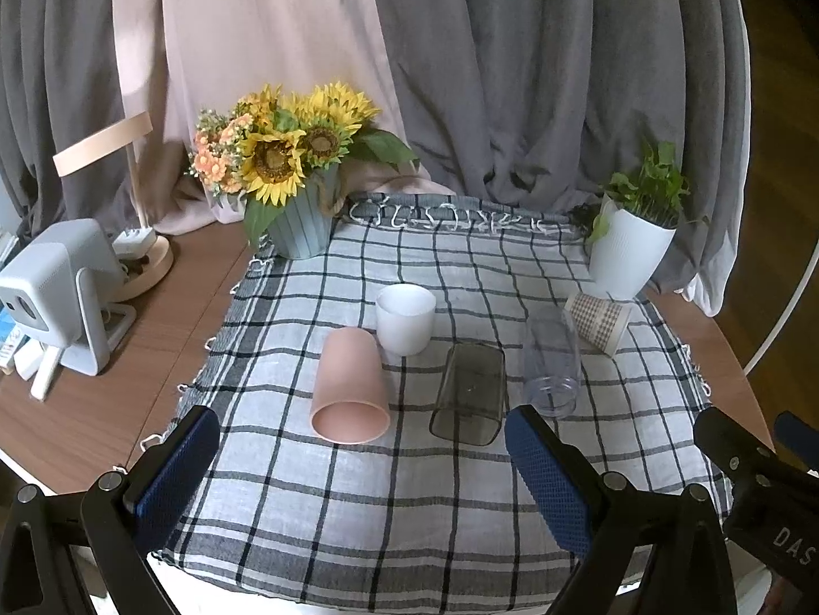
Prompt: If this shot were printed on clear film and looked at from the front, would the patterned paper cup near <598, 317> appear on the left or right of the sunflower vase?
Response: right

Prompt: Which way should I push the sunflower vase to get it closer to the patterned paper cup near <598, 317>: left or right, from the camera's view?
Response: right

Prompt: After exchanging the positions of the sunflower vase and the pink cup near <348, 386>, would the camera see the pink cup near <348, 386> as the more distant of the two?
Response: yes

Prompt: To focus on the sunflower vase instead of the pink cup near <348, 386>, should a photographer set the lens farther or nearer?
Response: farther

